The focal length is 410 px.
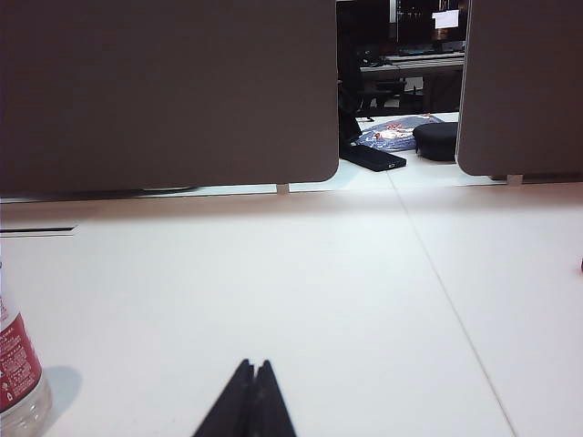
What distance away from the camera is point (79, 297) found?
47.2 cm

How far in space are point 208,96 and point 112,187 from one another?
9.97 inches

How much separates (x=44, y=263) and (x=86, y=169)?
24.2cm

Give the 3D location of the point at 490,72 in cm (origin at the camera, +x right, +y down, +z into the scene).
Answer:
(29.7, -22.2, 63.8)

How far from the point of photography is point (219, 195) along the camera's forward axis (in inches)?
30.00

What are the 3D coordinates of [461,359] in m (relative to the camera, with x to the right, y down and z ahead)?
(0.137, 0.118, 0.347)

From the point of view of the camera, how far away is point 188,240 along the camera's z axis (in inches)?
23.28

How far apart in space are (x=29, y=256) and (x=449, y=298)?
21.67 inches

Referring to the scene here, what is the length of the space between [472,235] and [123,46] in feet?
1.918

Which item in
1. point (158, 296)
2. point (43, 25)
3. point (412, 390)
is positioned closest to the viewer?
point (412, 390)

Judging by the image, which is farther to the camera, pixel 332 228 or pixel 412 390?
pixel 332 228

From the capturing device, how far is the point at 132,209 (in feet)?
2.360

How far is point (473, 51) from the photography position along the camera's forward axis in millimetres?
627

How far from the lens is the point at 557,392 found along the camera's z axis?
30.8cm

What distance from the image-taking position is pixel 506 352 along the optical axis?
35.1cm

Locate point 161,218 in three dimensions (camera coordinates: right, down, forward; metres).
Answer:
(-0.221, 0.001, 0.679)

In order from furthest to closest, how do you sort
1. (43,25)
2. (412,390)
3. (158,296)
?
(43,25), (158,296), (412,390)

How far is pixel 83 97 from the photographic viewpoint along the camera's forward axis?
68.5 centimetres

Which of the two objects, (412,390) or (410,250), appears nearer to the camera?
(412,390)

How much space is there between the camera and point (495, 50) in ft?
2.047

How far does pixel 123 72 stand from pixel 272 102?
0.241 m

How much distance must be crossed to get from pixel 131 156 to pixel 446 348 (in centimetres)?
59.7

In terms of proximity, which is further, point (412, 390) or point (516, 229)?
point (516, 229)
